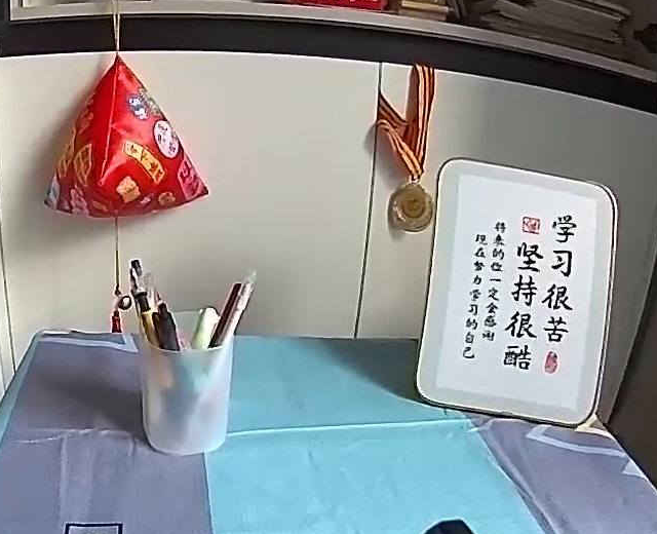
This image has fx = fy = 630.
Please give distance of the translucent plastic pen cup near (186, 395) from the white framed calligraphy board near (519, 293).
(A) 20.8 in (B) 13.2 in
(B) 13.2 in
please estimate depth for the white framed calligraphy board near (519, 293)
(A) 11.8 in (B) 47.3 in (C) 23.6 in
(C) 23.6 in
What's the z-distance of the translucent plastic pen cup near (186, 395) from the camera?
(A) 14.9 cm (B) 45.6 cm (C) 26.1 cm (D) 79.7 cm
(B) 45.6 cm
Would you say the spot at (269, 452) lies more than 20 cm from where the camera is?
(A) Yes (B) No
(A) Yes
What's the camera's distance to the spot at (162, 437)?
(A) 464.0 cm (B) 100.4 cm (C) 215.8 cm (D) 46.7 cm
(D) 46.7 cm
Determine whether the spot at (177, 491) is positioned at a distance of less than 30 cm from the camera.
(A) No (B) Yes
(A) No
